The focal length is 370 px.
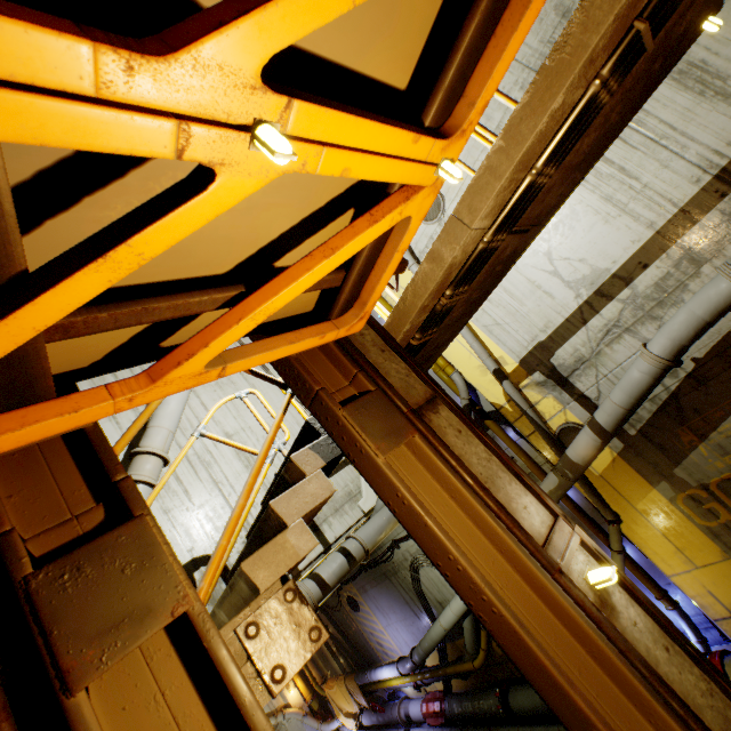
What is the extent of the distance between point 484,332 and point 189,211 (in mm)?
8813

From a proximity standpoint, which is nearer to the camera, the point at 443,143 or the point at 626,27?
the point at 443,143

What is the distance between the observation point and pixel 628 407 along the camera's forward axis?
6.55 meters

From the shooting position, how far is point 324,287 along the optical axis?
2270 millimetres

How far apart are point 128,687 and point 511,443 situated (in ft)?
31.3

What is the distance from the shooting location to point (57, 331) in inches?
51.6

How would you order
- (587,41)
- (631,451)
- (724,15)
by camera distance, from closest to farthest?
(587,41), (724,15), (631,451)

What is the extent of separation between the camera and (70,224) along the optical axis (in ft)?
4.18

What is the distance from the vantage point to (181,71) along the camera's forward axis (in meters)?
0.87

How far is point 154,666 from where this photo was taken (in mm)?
1525

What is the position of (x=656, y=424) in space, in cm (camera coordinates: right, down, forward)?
(587, 119, 738)

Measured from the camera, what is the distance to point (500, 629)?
2.20m

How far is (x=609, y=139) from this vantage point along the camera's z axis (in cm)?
353

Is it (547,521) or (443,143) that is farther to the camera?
(547,521)

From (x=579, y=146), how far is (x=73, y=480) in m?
4.32

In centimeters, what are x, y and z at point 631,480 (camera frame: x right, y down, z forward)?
(580, 251, 799)

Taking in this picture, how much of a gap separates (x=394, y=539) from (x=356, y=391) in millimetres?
12748

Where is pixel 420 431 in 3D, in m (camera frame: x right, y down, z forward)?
(0.44, 0.52, 2.91)

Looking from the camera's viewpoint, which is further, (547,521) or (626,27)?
(547,521)

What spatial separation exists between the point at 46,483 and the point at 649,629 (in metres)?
3.88

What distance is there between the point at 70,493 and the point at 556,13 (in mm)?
9725

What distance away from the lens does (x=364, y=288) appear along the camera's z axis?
2.46 metres

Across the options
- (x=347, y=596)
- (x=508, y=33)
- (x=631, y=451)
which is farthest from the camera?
(x=347, y=596)
